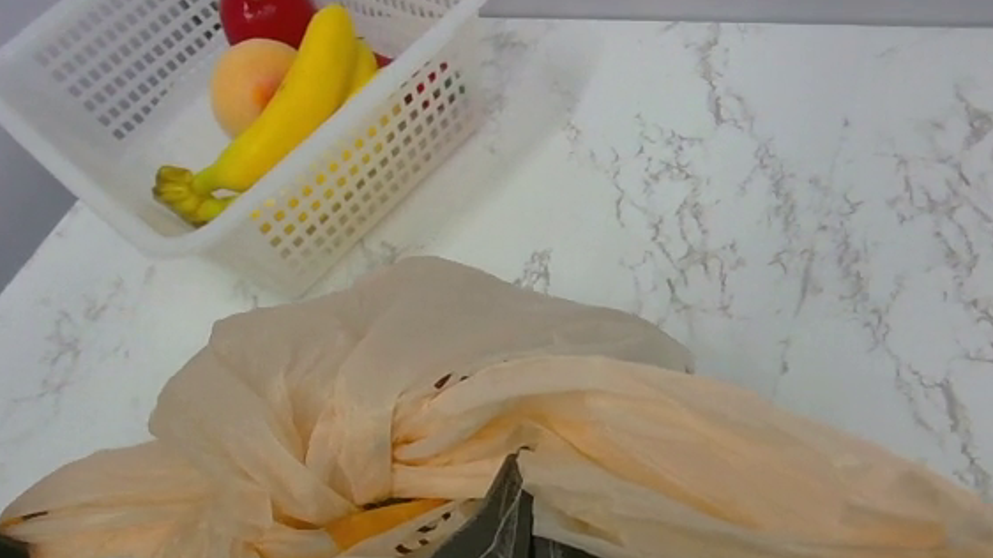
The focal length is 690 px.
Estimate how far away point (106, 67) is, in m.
0.559
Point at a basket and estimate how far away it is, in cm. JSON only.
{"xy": [99, 85], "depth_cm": 55.9}
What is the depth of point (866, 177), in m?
0.394
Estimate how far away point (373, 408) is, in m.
0.176
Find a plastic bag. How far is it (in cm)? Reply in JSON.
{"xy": [336, 433], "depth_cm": 17.7}
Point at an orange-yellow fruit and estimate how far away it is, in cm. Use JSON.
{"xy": [250, 71], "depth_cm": 45.6}
